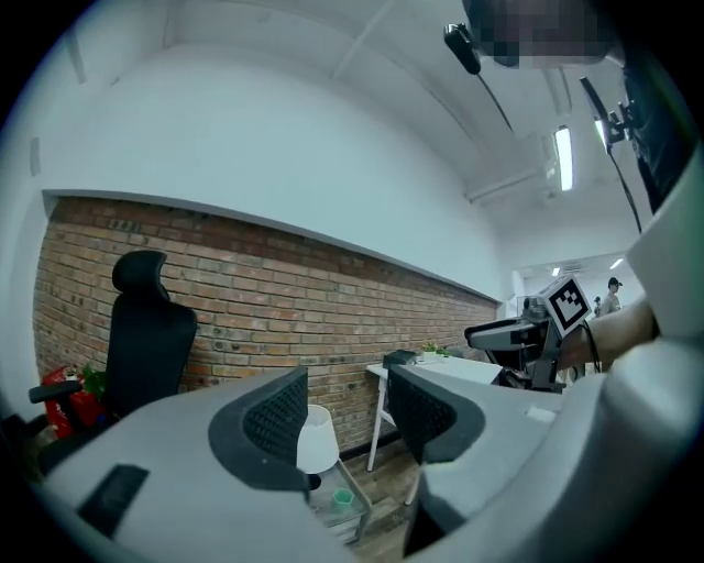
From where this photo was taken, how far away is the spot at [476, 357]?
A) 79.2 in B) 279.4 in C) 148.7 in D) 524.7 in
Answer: A
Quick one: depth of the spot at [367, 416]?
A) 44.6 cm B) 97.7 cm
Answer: B
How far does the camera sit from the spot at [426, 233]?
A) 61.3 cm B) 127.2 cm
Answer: B
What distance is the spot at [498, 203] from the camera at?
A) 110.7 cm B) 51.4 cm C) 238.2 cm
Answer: C
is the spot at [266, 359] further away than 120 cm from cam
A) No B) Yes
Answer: A
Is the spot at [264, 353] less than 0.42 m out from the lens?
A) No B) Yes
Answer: A
